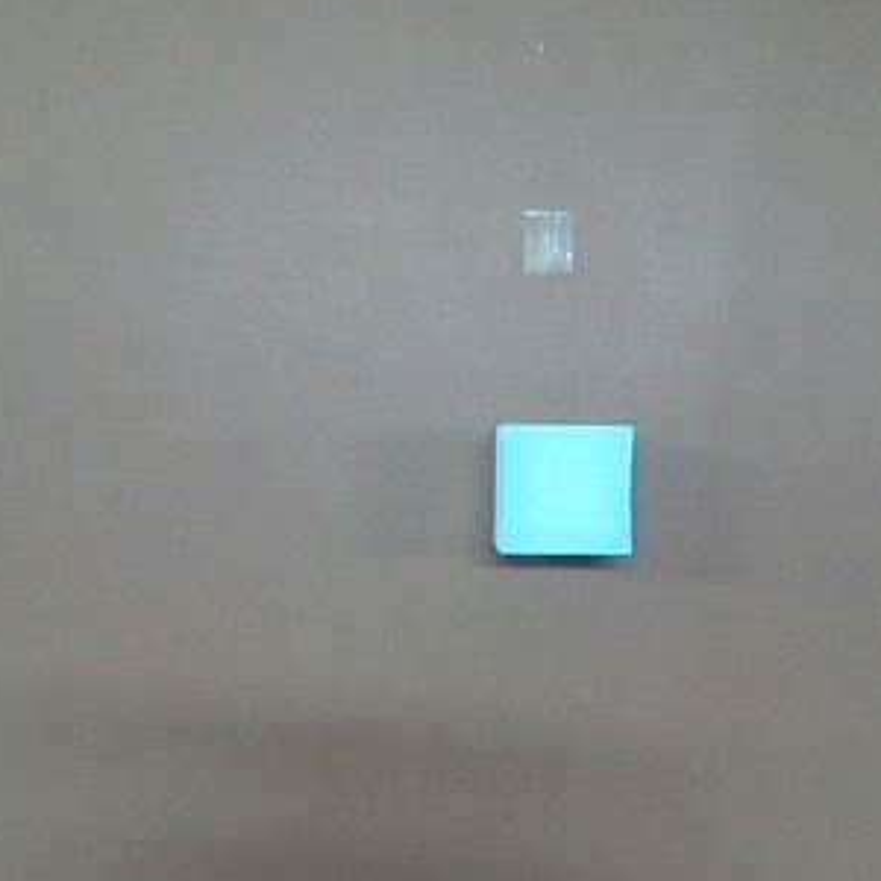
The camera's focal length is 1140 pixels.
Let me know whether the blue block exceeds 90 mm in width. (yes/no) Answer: no
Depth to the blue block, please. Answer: around 533 mm
